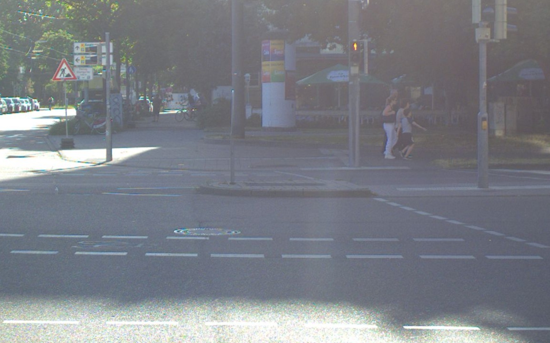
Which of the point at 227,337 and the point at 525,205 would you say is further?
the point at 525,205

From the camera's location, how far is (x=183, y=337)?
1081cm

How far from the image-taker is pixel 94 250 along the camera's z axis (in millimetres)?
16899

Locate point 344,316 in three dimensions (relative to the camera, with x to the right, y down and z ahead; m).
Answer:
(0.52, 1.07, 12.26)

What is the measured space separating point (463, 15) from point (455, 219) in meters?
24.1

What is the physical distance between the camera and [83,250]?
16.9 meters

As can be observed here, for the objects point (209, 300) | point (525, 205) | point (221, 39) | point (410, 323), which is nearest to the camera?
point (410, 323)

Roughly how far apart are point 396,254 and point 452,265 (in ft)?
3.39

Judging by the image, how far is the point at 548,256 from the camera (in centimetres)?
1678

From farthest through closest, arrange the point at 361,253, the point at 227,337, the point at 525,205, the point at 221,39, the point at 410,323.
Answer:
the point at 221,39 → the point at 525,205 → the point at 361,253 → the point at 410,323 → the point at 227,337

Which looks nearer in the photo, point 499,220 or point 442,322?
point 442,322

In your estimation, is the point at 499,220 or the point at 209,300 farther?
the point at 499,220

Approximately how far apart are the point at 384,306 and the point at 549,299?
4.74 ft

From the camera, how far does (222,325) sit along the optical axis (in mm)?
11612

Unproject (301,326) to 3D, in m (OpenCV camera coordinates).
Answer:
(0.19, 1.08, 11.53)

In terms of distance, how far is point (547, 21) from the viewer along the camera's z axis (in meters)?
43.6

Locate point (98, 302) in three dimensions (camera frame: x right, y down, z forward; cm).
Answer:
(-137, 101, 1268)

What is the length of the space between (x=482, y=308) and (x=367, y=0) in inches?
1114

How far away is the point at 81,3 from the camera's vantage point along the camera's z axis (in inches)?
3128

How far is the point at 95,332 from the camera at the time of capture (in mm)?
10986

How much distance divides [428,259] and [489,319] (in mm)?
4236

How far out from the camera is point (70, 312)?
12.0m

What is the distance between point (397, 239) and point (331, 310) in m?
6.08
